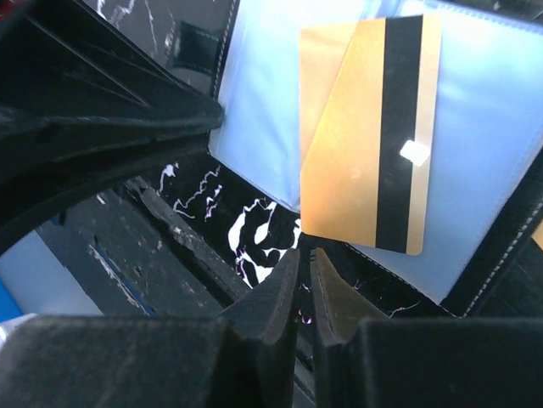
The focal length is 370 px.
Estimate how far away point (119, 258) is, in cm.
29.4
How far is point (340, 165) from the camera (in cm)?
14.9
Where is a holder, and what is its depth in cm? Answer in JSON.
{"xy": [501, 127], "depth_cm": 11.6}
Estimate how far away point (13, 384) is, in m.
0.030
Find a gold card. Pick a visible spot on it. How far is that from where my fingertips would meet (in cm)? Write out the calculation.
Where the fingertips would meet: pixel (303, 255), depth ≈ 14.9 cm
Gold card: pixel (356, 144), depth ≈ 14.3 cm
Ahead = object depth − fingertip depth = 14.3 − 14.9 = -0.6 cm
Right of the fingertips ≈ 2.1 cm
Down from the fingertips ≈ -4.3 cm
Total distance = √(ahead² + right² + down²) = √((-0.6)² + 2.1² + (-4.3)²) = 4.8 cm
